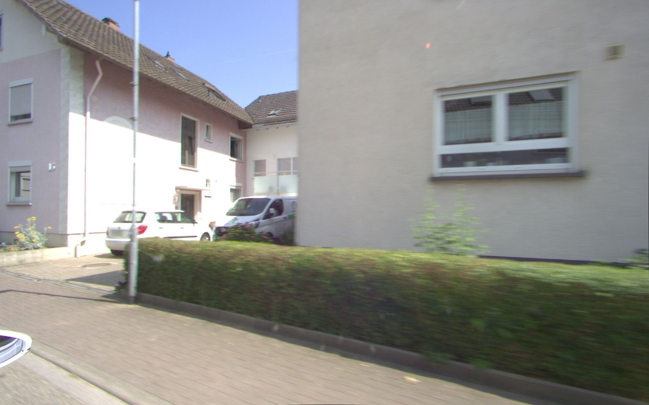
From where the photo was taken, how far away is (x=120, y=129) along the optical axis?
39.0 ft

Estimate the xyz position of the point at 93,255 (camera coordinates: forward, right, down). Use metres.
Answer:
(10.86, -7.58, 1.48)

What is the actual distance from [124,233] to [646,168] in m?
11.9

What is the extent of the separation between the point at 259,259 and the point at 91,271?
6.43 meters

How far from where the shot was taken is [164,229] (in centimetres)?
1090

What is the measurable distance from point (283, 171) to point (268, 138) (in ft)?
6.83

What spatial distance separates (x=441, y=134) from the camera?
16.5 ft

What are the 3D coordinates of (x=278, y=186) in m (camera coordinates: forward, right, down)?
(15.80, -2.23, -1.01)

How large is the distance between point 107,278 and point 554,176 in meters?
8.50

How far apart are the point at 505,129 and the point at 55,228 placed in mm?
12707

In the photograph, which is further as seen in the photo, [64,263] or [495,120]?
[64,263]

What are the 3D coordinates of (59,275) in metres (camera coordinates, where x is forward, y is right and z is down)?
(7.71, -6.17, 1.50)

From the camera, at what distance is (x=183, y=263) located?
481 centimetres

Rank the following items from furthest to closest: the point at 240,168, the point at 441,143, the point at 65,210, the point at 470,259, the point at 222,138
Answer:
the point at 240,168, the point at 222,138, the point at 65,210, the point at 441,143, the point at 470,259

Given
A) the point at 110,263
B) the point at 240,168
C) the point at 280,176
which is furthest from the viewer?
the point at 240,168

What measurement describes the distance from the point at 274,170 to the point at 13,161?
1080 centimetres

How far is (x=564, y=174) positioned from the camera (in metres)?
4.30

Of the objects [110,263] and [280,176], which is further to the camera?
[280,176]

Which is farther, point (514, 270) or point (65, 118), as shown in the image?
point (65, 118)

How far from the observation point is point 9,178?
11427mm

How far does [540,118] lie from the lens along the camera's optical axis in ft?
15.2

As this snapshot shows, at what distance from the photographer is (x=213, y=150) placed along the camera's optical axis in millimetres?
16721

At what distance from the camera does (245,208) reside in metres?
12.9
